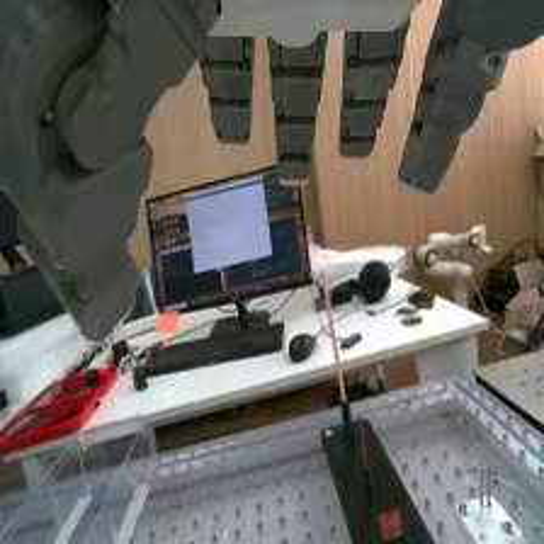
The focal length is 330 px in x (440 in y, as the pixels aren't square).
The bar at (367, 491) is at a depth of 35.5 centimetres.
The segment joining the bar at (367, 491) and point (30, 467) has a length of 78.3 centimetres.
Of point (30, 467) and point (263, 331), the shallower in depth is point (30, 467).
The estimated depth of point (353, 496) from the camera is 35.3 centimetres.
